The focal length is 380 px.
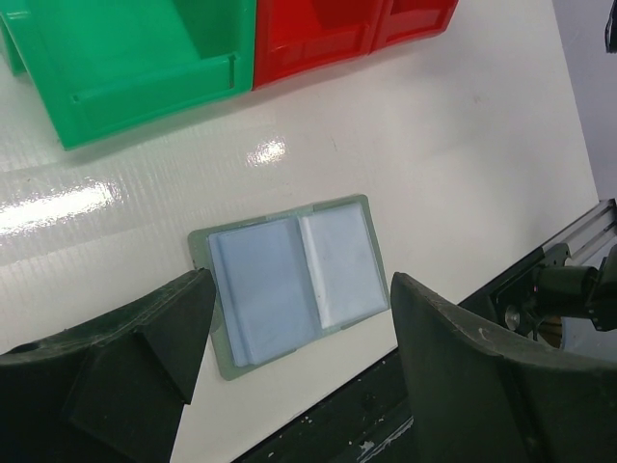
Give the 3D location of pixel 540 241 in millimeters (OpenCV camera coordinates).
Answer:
(318, 15, 500)

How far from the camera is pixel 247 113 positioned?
281 mm

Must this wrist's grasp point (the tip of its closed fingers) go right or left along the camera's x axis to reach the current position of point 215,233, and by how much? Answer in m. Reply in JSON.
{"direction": "left", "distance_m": 0.057}

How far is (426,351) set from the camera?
0.099 meters

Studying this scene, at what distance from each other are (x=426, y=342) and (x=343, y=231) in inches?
8.52

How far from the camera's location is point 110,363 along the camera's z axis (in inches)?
2.96

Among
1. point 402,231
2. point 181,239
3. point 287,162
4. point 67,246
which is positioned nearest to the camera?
point 67,246

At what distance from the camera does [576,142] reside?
583 mm

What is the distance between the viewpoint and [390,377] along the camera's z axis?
33.6cm

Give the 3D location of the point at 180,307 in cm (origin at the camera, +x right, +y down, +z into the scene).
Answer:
(-3.7, 2.3, 11.3)

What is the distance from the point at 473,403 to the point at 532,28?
641 millimetres

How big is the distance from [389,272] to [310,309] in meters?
0.095

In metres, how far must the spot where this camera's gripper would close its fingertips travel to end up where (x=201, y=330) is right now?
0.040

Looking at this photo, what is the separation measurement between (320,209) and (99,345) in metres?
0.242

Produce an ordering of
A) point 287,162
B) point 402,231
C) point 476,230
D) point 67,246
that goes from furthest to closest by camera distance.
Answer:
1. point 476,230
2. point 402,231
3. point 287,162
4. point 67,246

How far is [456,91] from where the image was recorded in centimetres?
42.3

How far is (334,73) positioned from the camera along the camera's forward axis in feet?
1.082

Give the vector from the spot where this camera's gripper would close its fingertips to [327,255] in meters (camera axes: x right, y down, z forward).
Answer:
(0.022, 0.003, 0.152)

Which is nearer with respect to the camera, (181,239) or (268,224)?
(181,239)

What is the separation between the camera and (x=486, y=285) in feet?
1.397

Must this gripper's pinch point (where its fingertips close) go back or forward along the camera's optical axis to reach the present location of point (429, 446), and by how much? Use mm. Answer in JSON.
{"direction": "back", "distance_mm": 54}

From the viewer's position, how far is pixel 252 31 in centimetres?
22.3

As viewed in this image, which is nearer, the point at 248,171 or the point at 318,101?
the point at 248,171

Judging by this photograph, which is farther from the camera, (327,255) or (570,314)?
(570,314)

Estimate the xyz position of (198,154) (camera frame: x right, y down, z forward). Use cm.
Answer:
(-7.3, -5.2, 25.9)

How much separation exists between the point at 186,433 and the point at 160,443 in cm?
16.3

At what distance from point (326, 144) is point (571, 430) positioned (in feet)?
0.946
